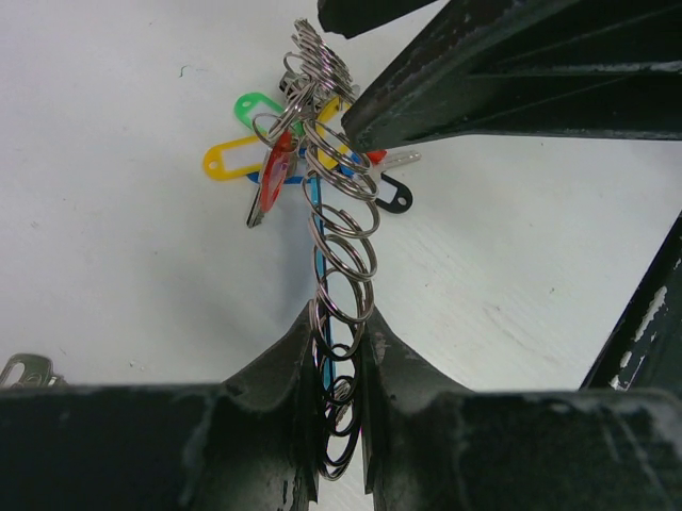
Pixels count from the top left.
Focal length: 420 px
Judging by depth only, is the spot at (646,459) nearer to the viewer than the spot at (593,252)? yep
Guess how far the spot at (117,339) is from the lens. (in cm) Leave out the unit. 20.5
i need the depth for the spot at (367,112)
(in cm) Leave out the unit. 9.2
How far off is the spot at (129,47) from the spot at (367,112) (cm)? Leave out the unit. 23.9
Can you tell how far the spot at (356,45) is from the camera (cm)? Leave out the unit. 28.8
